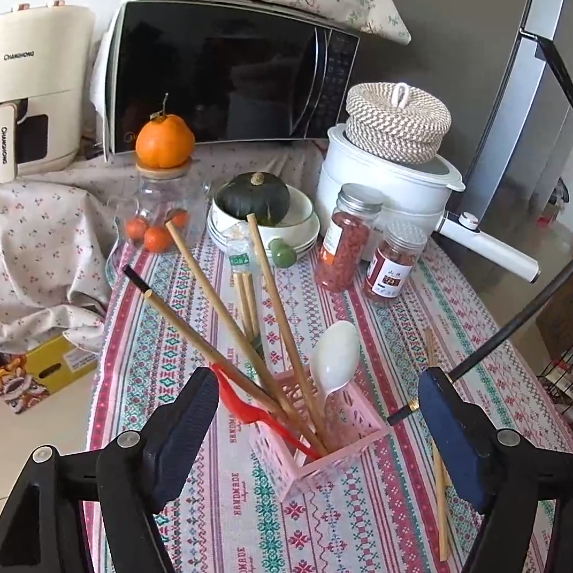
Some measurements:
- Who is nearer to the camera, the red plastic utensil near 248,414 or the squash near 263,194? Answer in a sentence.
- The red plastic utensil is the nearer one.
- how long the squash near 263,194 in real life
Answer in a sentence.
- I'd put the squash near 263,194 at 10.5cm.
